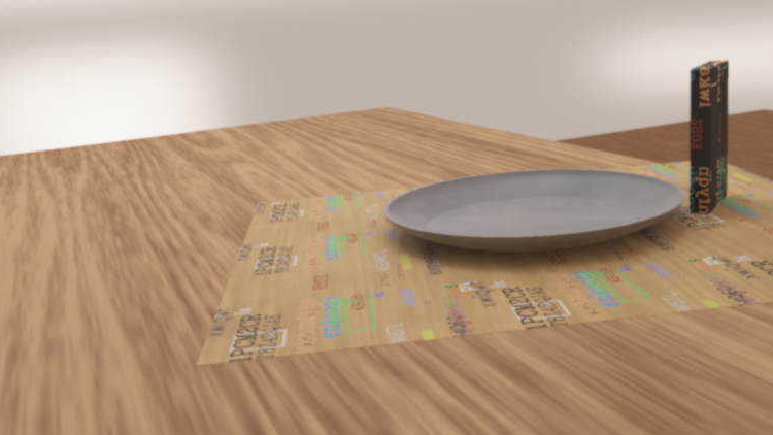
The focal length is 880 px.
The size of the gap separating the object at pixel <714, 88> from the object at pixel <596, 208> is 0.006 metres.
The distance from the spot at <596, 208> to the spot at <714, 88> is 0.123 metres.
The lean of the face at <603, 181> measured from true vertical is 56 degrees.
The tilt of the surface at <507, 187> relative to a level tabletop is 28 degrees.
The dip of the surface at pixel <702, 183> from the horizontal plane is 90 degrees.
